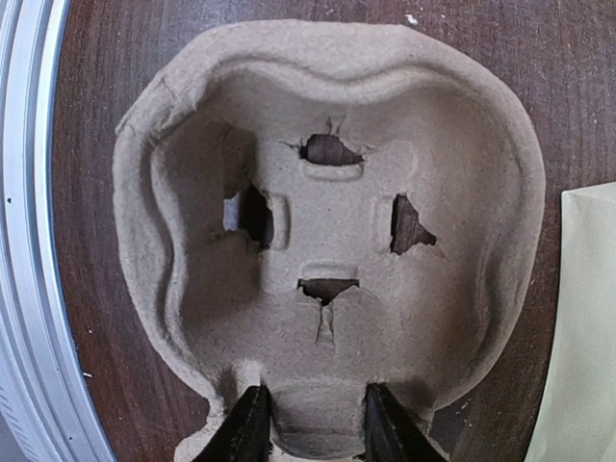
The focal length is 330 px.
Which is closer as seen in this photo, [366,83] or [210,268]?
[366,83]

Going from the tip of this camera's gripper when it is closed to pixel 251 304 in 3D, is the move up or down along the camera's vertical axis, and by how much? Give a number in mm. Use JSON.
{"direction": "up", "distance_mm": 30}

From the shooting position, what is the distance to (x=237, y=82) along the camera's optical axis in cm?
6.6

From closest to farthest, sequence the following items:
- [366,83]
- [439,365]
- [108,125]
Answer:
1. [366,83]
2. [439,365]
3. [108,125]

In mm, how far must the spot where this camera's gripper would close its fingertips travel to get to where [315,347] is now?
19

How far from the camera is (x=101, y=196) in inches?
4.63

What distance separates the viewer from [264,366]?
0.089 meters

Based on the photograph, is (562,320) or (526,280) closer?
(526,280)

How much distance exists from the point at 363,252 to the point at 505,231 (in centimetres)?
5.0

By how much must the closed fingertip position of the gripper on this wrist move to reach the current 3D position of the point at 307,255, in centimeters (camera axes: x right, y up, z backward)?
(-0.3, 4.5, -1.9)

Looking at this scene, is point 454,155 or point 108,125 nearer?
point 454,155

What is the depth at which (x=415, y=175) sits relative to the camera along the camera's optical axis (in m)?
0.097

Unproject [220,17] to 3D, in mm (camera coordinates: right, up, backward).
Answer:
(-34, 79, -102)

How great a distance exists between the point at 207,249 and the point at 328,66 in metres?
0.058

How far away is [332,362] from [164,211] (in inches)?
2.44

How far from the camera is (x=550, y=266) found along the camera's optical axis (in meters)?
0.116

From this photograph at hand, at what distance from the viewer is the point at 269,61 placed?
61 millimetres

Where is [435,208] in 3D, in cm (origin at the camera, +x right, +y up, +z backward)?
(3.7, 0.6, -9.5)

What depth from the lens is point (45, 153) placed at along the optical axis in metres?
0.115

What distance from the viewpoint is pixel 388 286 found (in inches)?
4.28

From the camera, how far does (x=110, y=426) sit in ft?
0.482

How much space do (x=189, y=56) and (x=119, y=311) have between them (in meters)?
0.118

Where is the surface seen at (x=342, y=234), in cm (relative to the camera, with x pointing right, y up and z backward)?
(1.0, -0.2, -10.9)

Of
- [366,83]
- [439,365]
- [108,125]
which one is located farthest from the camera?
[108,125]

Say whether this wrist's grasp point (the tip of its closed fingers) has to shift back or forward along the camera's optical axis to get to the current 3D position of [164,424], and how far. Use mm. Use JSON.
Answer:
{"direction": "forward", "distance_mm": 50}

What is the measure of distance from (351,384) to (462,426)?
0.102 metres

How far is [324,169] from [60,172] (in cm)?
12.0
